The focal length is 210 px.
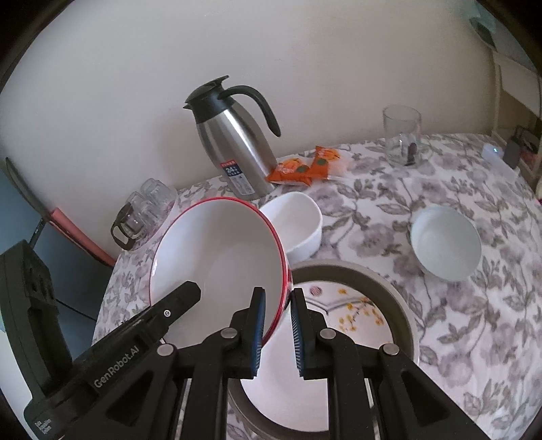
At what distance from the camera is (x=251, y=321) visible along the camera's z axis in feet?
0.284

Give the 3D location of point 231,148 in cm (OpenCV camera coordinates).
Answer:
(-8.3, -17.4, 37.2)

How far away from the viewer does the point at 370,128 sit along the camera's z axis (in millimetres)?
445

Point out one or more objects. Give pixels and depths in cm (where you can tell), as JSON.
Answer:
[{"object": "glass mug", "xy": [403, 135]}, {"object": "wide grey-rimmed plate", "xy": [390, 294], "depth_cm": 19.8}, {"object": "squarish white bowl", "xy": [298, 220], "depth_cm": 36.5}, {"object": "small round white bowl", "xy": [445, 244], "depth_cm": 22.9}, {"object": "steel thermos jug", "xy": [237, 149], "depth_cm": 37.5}]

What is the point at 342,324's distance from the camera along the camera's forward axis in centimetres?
22.5

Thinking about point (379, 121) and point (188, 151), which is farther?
point (188, 151)

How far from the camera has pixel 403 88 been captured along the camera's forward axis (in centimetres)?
33.3

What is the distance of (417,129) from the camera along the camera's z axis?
0.926ft

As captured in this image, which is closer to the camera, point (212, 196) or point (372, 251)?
point (372, 251)

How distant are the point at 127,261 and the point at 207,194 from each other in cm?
36.1

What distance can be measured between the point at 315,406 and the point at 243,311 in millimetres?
191

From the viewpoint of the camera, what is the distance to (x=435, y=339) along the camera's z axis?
0.614ft

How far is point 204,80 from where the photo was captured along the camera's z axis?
1.262 feet

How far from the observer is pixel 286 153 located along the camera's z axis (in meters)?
0.547

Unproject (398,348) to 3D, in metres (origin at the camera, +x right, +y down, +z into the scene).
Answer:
(0.048, 0.043, 0.063)

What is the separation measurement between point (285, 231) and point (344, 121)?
0.331 metres

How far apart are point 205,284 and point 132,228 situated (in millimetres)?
574

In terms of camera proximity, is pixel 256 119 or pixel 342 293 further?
pixel 256 119
